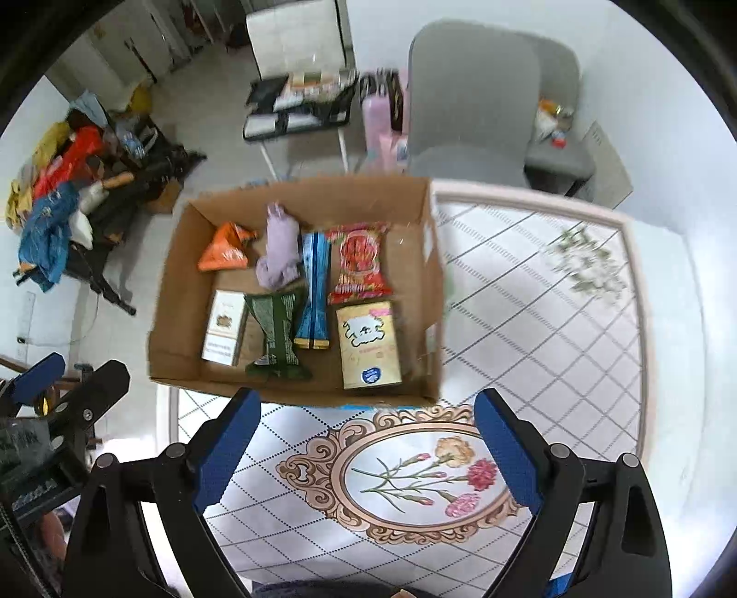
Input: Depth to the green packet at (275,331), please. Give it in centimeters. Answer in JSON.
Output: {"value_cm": 31.6}
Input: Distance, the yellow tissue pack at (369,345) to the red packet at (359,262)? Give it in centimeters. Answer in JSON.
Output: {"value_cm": 10.8}
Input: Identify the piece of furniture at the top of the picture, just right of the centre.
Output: It is a grey chair.
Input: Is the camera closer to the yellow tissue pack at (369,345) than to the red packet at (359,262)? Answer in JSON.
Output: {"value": true}
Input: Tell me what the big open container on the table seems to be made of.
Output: Brown cardboard
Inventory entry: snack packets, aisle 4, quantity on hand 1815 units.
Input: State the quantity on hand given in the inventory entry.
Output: The quantity on hand is 1815 units.
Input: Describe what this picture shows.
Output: A two-fingered gripper is held above a table with a floral-patterned cover, where an open box holds several small packets, cartons and a soft purple item, with chairs and clutter in the background.
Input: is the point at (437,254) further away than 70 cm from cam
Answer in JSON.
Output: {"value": false}
